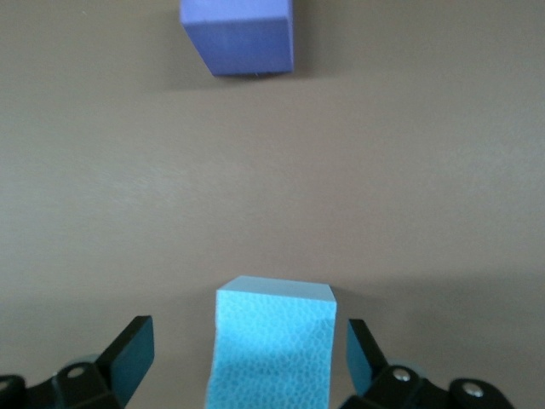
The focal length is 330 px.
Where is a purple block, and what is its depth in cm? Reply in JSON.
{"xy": [239, 35], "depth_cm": 18.6}
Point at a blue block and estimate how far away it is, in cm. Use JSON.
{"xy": [272, 342], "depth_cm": 16.1}
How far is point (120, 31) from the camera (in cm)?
24.7
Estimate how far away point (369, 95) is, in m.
0.227
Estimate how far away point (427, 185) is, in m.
0.219
